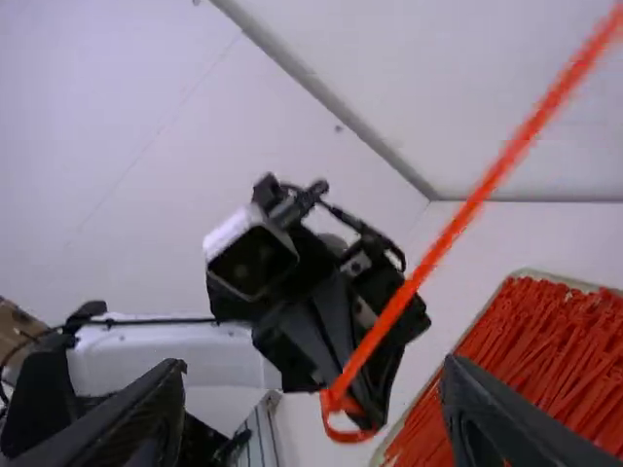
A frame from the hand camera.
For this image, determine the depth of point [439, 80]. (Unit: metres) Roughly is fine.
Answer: 0.59 metres
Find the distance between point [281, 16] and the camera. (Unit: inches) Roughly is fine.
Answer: 29 inches
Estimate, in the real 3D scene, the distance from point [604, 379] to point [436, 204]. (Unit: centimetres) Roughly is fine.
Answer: 62 centimetres
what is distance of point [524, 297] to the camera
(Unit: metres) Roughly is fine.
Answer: 0.52 metres
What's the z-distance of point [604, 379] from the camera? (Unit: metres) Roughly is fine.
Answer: 0.37 metres
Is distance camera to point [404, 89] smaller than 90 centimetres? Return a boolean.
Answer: true
